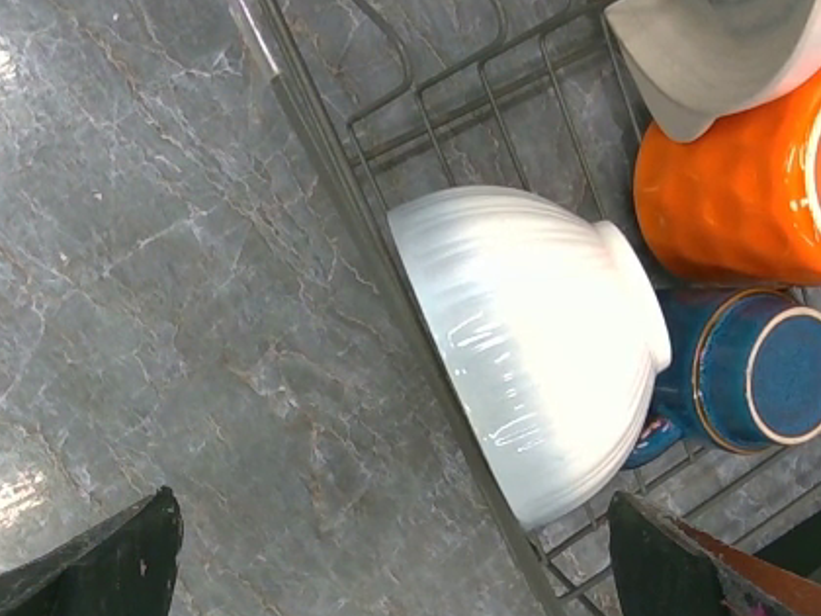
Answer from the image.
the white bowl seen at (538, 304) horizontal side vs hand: right
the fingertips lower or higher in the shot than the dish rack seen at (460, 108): lower
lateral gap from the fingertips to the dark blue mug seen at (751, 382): right 126 mm
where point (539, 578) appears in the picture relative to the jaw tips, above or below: below
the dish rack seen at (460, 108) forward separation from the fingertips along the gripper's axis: 208 mm
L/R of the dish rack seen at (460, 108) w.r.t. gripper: right
